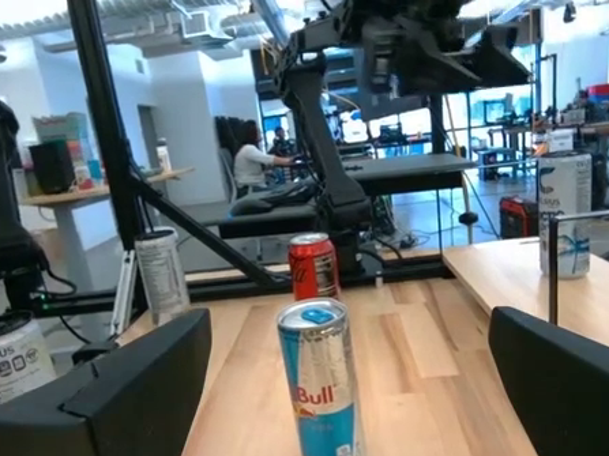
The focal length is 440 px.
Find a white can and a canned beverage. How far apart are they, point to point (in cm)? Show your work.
White can: pixel (158, 257), depth ≈ 60.0 cm
Canned beverage: pixel (312, 320), depth ≈ 31.7 cm
Offset across the image ≈ 21.5 cm
Depth offset = 60.0 − 31.7 = 28.3 cm
Total distance = √(offset across the image² + depth offset²) = √(21.5² + 28.3²) = 35.5 cm
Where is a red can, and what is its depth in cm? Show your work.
Pixel: (309, 252)
Edges: (290, 267), (337, 265)
Apparent span = √((337 − 290)² + (267 − 265)²) = 47 px
Actual span ≈ 6.4 cm
Distance = focal length × actual span ÷ apparent span = 440 × 6.4 ÷ 47 = 59.9 cm
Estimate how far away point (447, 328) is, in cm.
57.0
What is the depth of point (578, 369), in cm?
7.6
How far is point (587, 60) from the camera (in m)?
4.495
